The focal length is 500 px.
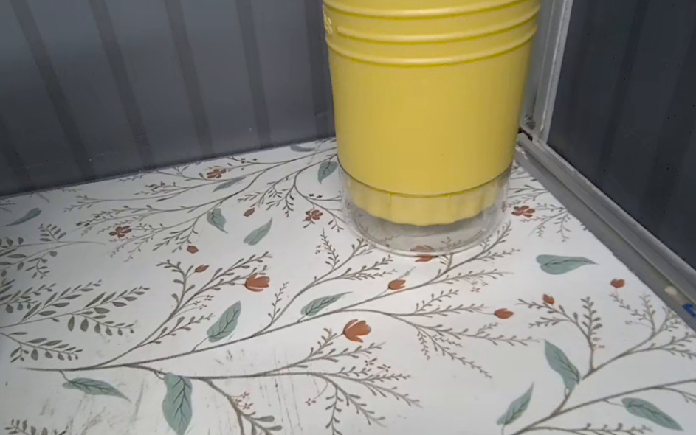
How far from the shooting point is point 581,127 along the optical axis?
0.459 m

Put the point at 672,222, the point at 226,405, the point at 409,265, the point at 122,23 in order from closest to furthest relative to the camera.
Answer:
1. the point at 226,405
2. the point at 409,265
3. the point at 672,222
4. the point at 122,23

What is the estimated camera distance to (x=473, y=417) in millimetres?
219

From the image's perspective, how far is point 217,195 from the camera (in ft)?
1.287

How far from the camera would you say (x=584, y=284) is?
0.285 meters

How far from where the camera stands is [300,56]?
472mm

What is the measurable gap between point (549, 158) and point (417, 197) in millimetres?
209

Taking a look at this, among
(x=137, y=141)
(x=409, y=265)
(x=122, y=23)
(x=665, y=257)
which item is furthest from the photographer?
(x=137, y=141)

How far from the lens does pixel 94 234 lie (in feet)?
1.181

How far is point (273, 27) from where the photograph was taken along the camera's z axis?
1.495 feet

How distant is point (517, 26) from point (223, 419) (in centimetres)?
22.5

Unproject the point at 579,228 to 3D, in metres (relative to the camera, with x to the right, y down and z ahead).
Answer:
(0.149, 0.009, 0.328)

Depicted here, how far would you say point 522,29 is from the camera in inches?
10.10

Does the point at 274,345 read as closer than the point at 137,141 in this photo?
Yes

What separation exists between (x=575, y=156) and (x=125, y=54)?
408mm

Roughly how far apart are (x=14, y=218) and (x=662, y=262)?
47.2 centimetres

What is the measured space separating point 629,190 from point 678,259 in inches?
2.99

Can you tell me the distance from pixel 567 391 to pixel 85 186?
0.390 meters

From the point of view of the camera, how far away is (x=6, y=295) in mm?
310

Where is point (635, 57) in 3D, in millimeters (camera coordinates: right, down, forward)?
(211, -107, 389)

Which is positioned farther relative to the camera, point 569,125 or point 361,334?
point 569,125

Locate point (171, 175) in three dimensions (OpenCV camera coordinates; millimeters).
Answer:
(-151, -31, 424)
